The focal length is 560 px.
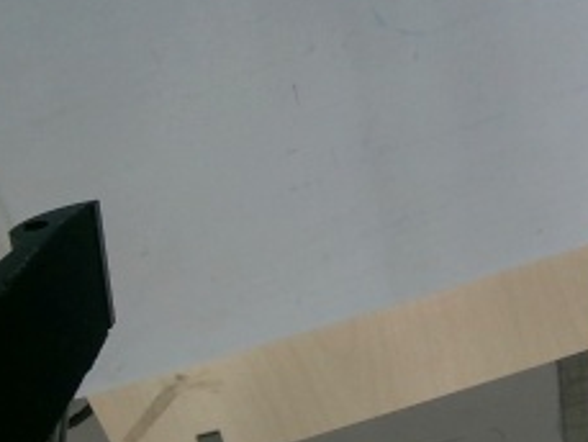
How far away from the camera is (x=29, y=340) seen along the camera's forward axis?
0.252 feet

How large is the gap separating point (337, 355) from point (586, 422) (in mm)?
1327

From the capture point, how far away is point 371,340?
48.5 cm

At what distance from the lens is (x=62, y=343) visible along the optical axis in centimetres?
8.6

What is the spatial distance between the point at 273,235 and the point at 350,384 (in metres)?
0.172

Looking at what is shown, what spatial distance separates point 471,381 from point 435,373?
36mm

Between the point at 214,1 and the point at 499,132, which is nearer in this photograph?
the point at 214,1

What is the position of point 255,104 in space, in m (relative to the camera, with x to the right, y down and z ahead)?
(-0.026, -0.079, 0.373)

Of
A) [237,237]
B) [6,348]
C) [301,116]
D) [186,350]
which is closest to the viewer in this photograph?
[6,348]

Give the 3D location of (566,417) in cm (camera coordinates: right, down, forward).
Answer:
(71.9, 51.7, 148.9)

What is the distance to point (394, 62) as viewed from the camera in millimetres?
371

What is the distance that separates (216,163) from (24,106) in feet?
0.425

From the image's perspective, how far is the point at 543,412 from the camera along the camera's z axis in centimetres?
147.4

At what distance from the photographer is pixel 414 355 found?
1.625 feet

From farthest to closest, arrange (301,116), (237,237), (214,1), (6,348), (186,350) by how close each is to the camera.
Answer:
(186,350)
(237,237)
(301,116)
(214,1)
(6,348)

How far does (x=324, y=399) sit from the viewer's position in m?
0.504

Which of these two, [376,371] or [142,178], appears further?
[376,371]

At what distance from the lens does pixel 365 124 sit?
0.386 meters

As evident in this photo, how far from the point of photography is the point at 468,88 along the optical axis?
1.256 feet

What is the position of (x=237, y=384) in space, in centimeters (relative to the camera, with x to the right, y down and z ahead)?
(-4.8, 13.9, 48.8)

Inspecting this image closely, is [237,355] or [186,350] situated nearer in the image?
[186,350]

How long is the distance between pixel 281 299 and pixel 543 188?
8.52 inches

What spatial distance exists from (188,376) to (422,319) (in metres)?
0.204
